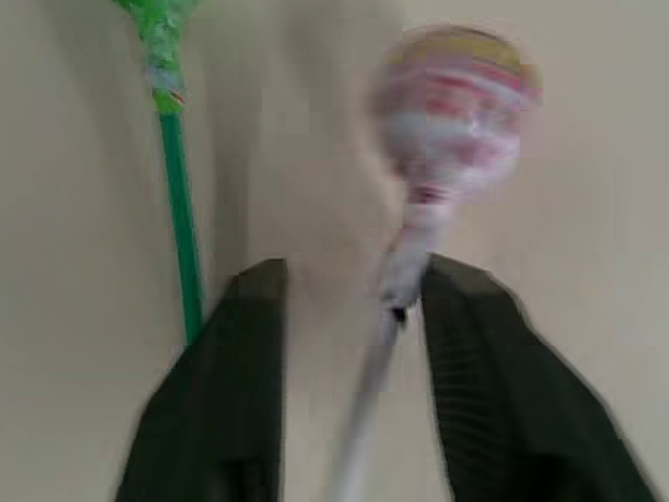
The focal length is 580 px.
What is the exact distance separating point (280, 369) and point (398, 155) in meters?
0.042

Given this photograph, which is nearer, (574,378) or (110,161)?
(574,378)

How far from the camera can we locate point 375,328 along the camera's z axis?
0.107m

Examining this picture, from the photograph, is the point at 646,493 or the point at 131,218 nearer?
the point at 646,493

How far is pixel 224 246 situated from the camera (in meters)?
0.107

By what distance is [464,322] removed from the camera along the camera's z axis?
0.076 metres

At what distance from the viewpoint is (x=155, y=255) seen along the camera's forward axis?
0.105 m

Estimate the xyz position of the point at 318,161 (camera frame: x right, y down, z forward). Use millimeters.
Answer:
(-3, -17, 112)

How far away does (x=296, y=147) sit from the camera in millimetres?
112

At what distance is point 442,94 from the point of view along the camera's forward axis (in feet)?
0.295

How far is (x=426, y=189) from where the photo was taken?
0.094 m

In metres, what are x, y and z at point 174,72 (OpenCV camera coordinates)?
(-0.027, -0.031, 0.097)

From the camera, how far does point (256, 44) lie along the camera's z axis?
0.365ft

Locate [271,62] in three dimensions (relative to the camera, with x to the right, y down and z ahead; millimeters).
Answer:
(-12, -37, 112)

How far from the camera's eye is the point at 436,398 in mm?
86

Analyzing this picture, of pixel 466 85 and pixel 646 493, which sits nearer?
pixel 646 493

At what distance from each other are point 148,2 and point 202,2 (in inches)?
0.63

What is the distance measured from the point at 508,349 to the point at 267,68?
0.236 ft

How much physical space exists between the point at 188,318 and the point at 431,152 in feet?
0.165
